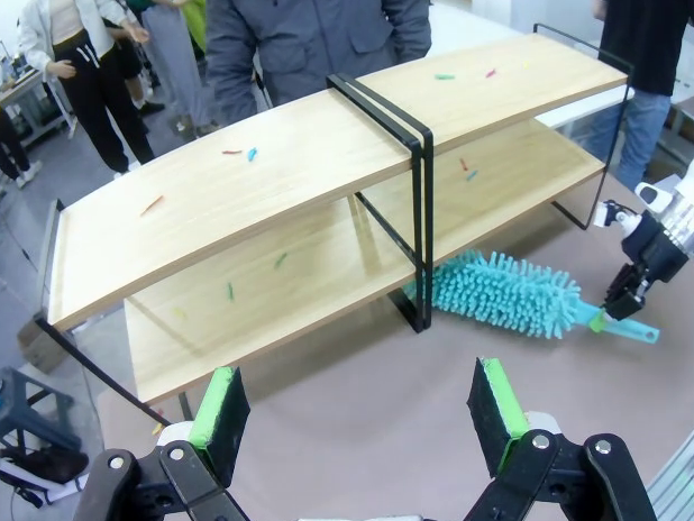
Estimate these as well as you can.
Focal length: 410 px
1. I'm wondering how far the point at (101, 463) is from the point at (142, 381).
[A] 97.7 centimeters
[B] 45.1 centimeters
B
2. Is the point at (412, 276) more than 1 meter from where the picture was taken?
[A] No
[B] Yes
A
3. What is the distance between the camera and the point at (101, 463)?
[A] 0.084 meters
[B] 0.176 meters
A
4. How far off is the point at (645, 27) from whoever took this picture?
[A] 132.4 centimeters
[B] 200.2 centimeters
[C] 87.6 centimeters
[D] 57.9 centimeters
C
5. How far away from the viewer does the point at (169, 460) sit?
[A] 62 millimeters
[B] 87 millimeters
B
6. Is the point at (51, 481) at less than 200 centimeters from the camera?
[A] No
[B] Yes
B
